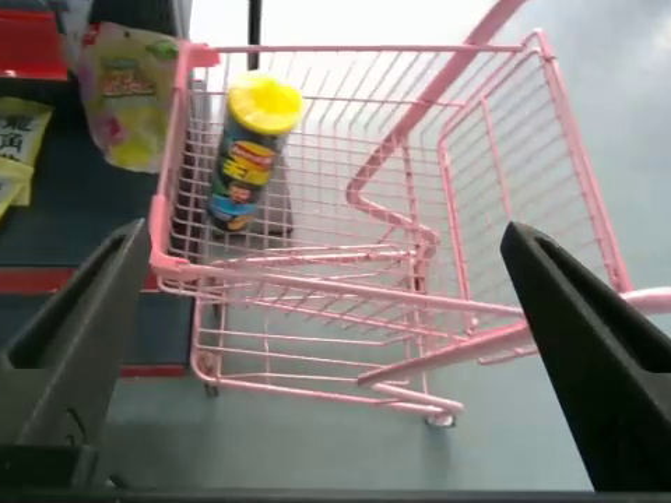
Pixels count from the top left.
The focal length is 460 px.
Is point (234, 31) less than 870 millimeters out from the lens?
[A] Yes [B] No
B

How far from the camera would you say point (112, 178) is?
[A] 676 millimeters [B] 1478 millimeters [C] 3227 millimeters [D] 310 millimeters
A

In terms of distance from the camera, by what margin does point (654, 263) exceed point (154, 390)?
[A] 2410 millimeters [B] 5055 millimeters [C] 548 millimeters [D] 1149 millimeters
C

Can you estimate how far point (464, 421) is from point (199, 224)?
[A] 559 millimeters [B] 927 millimeters
B

